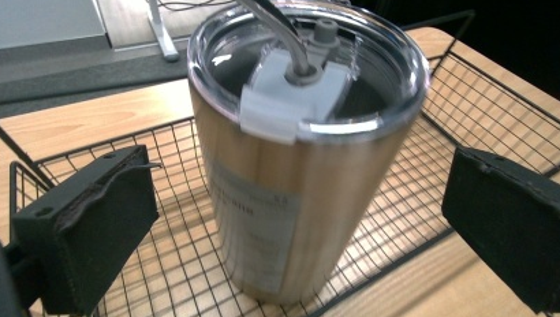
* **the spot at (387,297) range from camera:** 22 centimeters
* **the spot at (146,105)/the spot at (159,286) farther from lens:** the spot at (146,105)
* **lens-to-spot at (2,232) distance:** 24 centimeters
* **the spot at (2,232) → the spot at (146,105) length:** 18 centimeters
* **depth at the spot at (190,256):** 23 centimeters
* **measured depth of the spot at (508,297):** 23 centimeters
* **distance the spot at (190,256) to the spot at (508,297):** 25 centimeters
